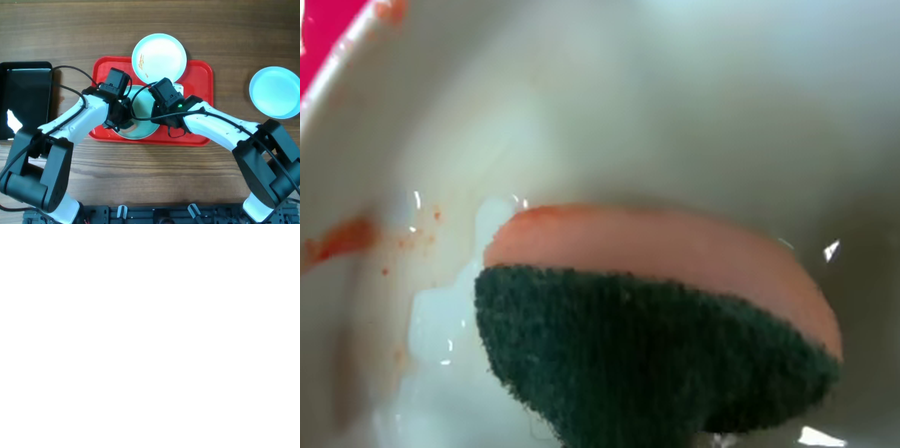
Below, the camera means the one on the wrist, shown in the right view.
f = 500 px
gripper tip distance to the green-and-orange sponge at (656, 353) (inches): 1.3
